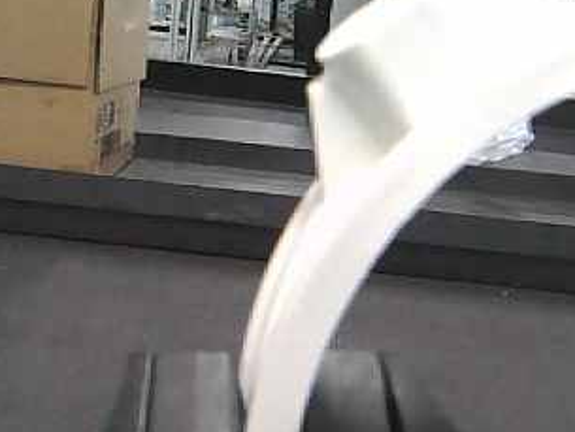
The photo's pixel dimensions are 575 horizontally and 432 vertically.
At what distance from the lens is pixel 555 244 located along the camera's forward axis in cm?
93.4

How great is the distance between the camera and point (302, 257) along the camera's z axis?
0.090 m

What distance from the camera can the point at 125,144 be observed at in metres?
1.110

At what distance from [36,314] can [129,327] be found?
0.082 m

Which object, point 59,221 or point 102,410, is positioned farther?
point 59,221

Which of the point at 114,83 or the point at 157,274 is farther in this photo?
the point at 114,83

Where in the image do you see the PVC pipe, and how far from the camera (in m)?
[415, 83], 0.096 m

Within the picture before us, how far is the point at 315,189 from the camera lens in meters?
0.106

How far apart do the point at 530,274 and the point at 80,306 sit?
0.448 metres

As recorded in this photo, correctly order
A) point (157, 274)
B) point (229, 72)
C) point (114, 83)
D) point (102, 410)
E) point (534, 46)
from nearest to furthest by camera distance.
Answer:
point (534, 46) < point (102, 410) < point (157, 274) < point (114, 83) < point (229, 72)

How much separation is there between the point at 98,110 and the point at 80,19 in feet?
0.332

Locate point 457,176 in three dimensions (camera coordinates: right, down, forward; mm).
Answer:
(212, -50, 1169)

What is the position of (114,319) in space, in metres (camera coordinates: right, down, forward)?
(-0.153, 0.091, 0.823)

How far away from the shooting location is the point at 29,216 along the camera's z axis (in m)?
0.957

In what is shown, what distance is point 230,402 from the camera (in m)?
0.094

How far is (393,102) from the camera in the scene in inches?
3.84

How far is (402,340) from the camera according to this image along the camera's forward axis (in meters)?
0.841
